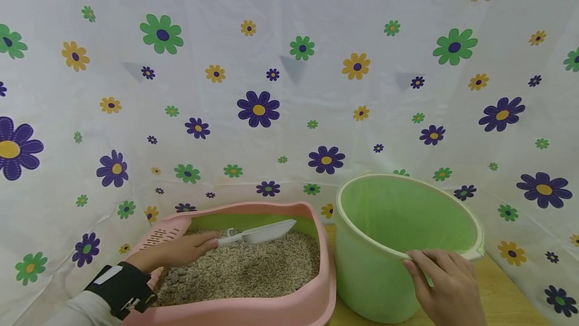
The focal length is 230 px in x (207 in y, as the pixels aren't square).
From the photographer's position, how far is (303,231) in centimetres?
68.7

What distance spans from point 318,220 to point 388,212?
176mm

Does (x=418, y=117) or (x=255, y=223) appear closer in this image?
(x=418, y=117)

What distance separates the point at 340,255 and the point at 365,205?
0.152 metres

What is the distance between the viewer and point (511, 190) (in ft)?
1.975

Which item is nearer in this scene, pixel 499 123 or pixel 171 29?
pixel 171 29

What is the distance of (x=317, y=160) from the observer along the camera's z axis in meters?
0.632

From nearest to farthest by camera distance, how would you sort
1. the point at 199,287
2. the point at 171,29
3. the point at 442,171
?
the point at 171,29, the point at 199,287, the point at 442,171

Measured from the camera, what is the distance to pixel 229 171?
2.084 ft

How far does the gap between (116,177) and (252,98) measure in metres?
0.394

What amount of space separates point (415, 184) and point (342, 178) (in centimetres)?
19.4

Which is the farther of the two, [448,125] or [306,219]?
[306,219]

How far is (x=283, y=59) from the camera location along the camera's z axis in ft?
1.558

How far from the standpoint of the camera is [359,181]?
1.846ft

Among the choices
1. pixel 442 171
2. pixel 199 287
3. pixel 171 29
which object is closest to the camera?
pixel 171 29

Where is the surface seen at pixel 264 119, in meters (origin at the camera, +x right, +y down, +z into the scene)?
(-0.083, -0.113, 0.547)

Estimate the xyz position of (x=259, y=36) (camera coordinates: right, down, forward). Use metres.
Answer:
(-0.076, -0.273, 0.449)

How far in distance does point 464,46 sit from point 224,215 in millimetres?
725

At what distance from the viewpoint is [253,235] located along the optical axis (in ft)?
1.520

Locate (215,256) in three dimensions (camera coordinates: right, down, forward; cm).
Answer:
(-22.6, 28.2, 62.7)

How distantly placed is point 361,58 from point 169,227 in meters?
0.647

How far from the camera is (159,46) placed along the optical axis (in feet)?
1.506

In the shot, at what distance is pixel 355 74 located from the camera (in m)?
0.496
